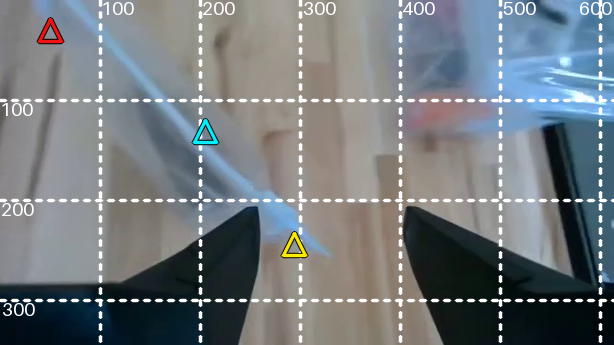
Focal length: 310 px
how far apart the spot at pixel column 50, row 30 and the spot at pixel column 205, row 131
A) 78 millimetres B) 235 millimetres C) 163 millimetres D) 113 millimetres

C) 163 millimetres

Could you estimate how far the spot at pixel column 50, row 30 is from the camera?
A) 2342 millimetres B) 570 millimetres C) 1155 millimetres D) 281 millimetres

D) 281 millimetres

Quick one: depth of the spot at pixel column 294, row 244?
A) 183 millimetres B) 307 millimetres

B) 307 millimetres

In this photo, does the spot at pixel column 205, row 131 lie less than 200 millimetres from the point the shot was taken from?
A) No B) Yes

A) No

